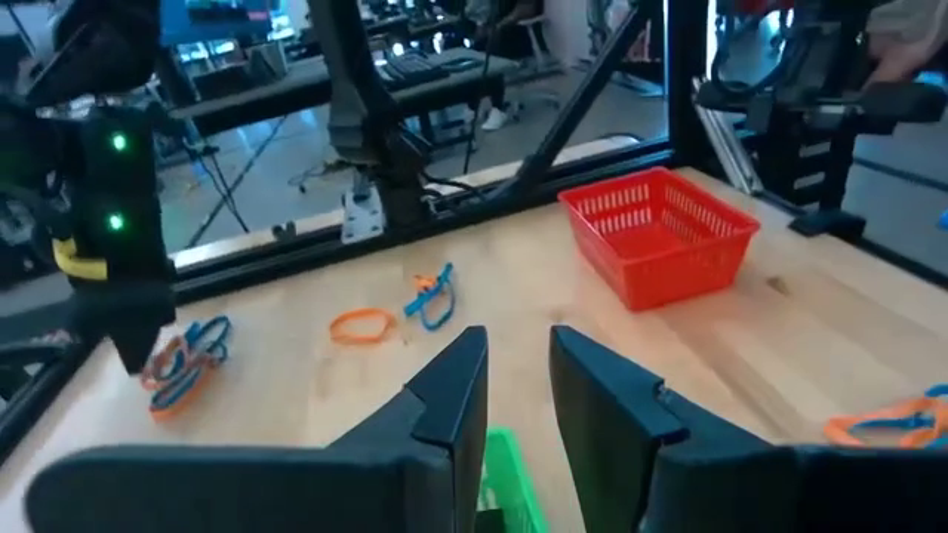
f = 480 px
Q: quick depth q: does the red basket seen at [662, 237] need to go farther from the cam or closer to the cam to get to the green basket seen at [498, 496]?
A: closer
Q: which way does the red basket seen at [662, 237] need to move to get to the green basket seen at [498, 496]? left or right?
A: left
Q: Relative to the photo, should the red basket seen at [662, 237] be pushed down or up so it arrives at the green basket seen at [498, 496]?
A: down
